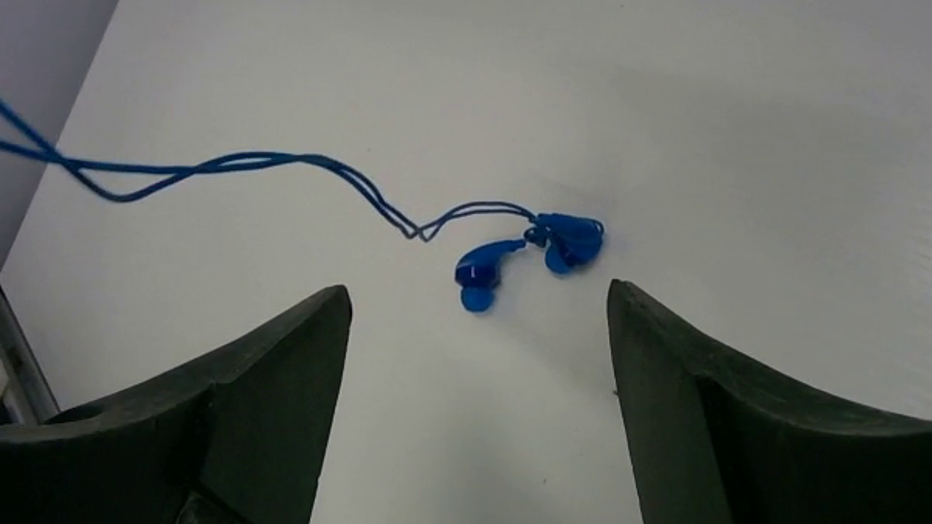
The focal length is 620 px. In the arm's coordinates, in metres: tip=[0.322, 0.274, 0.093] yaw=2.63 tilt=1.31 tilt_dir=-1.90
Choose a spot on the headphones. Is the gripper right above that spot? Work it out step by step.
Headphones: pixel (569, 239)
Spot straight below the gripper: (599, 339)
Offset right in the image ≈ -0.005 m
Offset up in the image ≈ 0.034 m
Image right, in the arm's axes = (cos(yaw), sin(yaw)) = (cos(2.63), sin(2.63)) = (-0.872, 0.490)
Image up, in the arm's axes = (-sin(yaw), cos(yaw)) = (-0.490, -0.872)
Move = offset right × image right + offset up × image up = -0.005 × (-0.872, 0.490) + 0.034 × (-0.490, -0.872) = (-0.012, -0.032) m
Target = tip + move = (0.322, 0.274) + (-0.012, -0.032) = (0.310, 0.242) m
Distance to move = √((-0.012)² + (-0.032)²) = 0.034 m
Lined up (within 0.02 m)? 0.034 ≥ 0.02, so no
